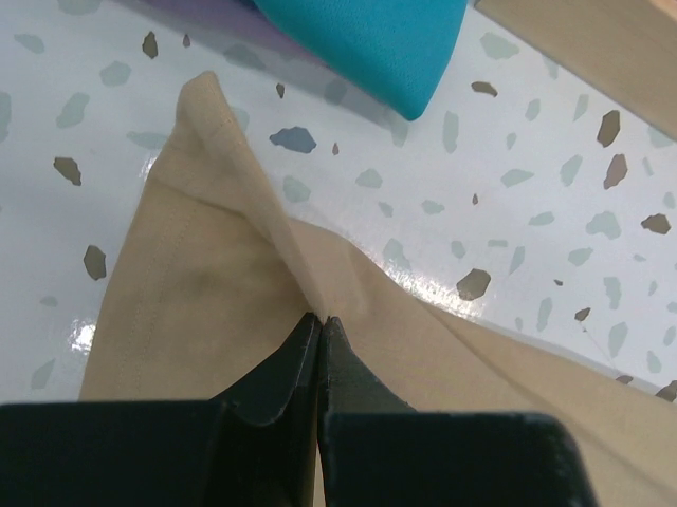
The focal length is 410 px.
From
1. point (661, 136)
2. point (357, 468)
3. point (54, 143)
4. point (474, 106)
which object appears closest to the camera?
point (357, 468)

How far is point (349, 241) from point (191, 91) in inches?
3.60

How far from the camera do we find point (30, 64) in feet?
0.517

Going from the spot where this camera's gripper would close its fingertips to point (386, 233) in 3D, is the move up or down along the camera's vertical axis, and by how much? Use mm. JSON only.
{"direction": "up", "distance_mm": 35}

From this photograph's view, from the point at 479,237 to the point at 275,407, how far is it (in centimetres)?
15.7

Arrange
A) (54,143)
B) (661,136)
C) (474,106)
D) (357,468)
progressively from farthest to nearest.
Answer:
(661,136), (474,106), (54,143), (357,468)

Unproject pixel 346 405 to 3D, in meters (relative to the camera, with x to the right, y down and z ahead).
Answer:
(0.000, 0.026, 0.073)

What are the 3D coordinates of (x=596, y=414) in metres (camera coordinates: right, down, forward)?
(0.137, 0.086, 0.222)

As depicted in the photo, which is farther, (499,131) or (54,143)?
(499,131)

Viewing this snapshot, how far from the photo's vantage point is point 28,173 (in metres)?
0.159

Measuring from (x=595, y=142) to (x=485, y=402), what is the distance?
147 mm

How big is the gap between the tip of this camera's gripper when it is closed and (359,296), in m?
0.044

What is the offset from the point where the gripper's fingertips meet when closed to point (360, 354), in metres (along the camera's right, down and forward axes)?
(0.015, 0.021, 0.043)

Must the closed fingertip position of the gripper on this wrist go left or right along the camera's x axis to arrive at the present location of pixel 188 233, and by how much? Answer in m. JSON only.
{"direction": "left", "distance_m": 0.058}

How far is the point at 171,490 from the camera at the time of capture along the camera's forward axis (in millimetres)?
30

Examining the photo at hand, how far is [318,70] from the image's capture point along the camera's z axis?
18.1cm

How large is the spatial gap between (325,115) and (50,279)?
132mm

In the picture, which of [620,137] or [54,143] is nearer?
[54,143]

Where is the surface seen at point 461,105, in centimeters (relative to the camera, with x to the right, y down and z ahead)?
(5.6, -7.3, 19.7)

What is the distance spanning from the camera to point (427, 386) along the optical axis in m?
0.197

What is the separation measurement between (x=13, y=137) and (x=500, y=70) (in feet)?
0.701

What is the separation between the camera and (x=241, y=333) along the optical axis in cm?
17.8

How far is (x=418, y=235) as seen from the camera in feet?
0.641

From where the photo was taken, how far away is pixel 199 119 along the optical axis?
0.169 m

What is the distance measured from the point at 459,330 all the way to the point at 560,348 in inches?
2.37

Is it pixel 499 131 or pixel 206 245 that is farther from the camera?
pixel 499 131

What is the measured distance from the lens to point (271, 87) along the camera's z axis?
177 mm
